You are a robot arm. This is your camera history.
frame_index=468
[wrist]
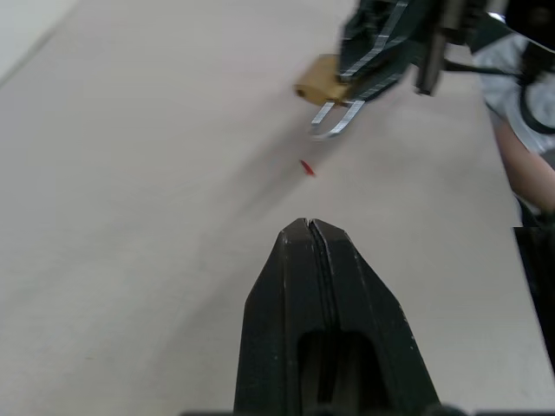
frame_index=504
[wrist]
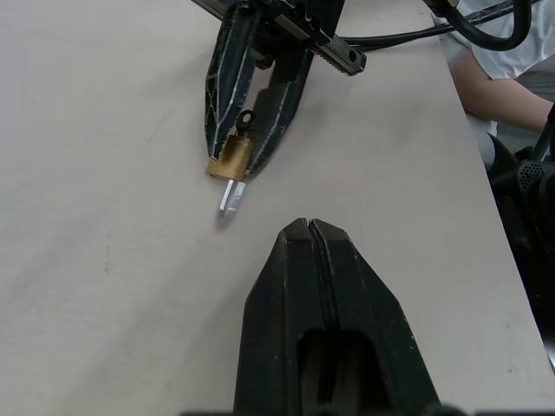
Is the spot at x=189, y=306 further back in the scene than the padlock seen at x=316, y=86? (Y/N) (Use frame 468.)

Y

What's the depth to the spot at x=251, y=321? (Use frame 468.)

around 65 millimeters

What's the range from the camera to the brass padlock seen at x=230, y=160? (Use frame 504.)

around 169 millimeters

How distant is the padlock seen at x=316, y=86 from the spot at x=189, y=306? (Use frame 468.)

around 118 millimeters

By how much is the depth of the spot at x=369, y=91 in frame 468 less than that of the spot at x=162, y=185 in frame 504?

24 millimeters

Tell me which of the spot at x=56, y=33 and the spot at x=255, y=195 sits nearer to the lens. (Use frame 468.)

the spot at x=255, y=195

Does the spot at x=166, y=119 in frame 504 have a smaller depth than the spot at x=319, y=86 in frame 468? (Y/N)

N

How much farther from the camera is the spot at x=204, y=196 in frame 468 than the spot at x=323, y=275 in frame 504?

141 millimeters

